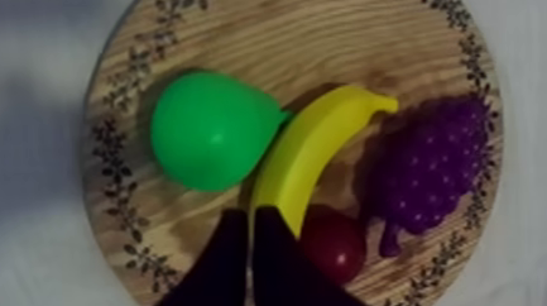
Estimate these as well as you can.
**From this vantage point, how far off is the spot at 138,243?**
Roughly 12.3in.

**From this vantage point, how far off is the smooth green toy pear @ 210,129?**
Roughly 10.5in.

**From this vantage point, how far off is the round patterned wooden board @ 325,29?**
Roughly 13.3in.

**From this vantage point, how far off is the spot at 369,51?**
Roughly 13.8in.

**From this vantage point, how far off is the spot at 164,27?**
Roughly 11.7in.

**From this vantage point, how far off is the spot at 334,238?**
Roughly 12.5in.

